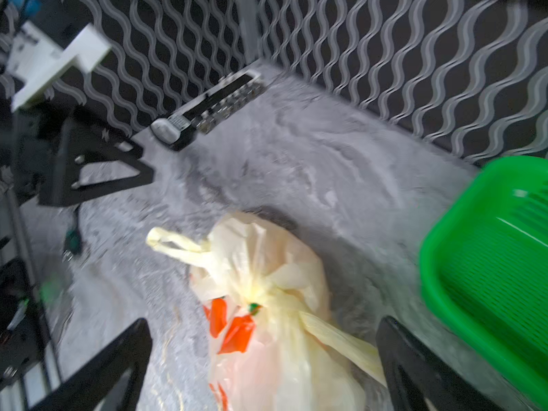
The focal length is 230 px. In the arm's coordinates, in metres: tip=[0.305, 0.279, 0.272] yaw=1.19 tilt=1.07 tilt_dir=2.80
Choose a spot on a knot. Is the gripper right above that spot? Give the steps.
Knot: pixel (260, 295)
Going straight down, the gripper lands at: (276, 350)
Offset right in the picture ≈ -0.013 m
Offset up in the picture ≈ 0.037 m
Picture right, in the arm's axes = (cos(yaw), sin(yaw)) = (cos(1.19), sin(1.19)) = (0.372, 0.928)
Picture up, in the arm's axes = (-sin(yaw), cos(yaw)) = (-0.928, 0.372)
Move = offset right * picture right + offset up * picture up = -0.013 * (0.372, 0.928) + 0.037 * (-0.928, 0.372) = (-0.039, 0.002) m
Goal = tip + move = (0.305, 0.279) + (-0.039, 0.002) = (0.266, 0.281) m
Length of the move = sqrt((-0.039)^2 + 0.002^2) = 0.039 m
Lined up (within 0.02 m)? 0.039 >= 0.02, so no
